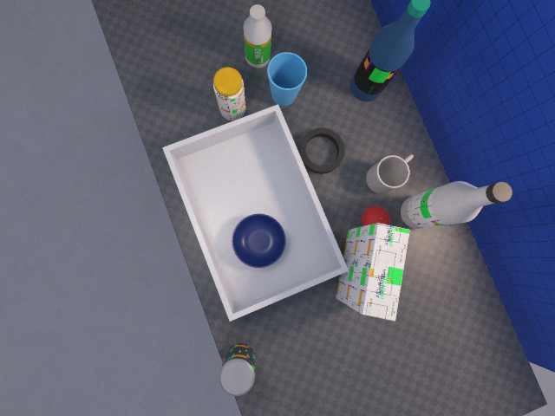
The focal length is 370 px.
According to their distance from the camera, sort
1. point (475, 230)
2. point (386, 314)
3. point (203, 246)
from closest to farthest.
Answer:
point (386, 314)
point (203, 246)
point (475, 230)

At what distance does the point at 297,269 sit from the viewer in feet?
2.677

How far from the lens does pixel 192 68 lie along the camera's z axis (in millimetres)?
860

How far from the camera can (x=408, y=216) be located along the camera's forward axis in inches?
31.65

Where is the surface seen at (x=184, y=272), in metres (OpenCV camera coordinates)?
(-0.410, 0.284, 1.614)

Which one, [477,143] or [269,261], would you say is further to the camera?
[477,143]

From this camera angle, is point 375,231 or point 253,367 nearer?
point 375,231

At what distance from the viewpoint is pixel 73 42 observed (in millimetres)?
1709

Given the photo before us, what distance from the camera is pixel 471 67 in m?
0.822

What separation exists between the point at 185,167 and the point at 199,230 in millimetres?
170

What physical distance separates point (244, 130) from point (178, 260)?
96.3cm

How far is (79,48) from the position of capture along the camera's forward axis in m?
1.707

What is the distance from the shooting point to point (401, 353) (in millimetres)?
809

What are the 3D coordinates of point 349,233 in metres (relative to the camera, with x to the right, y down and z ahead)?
(0.160, 0.056, 0.809)

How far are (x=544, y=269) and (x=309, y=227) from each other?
0.543 metres

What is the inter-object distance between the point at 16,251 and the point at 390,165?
1606 millimetres

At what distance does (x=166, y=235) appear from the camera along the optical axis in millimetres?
1628
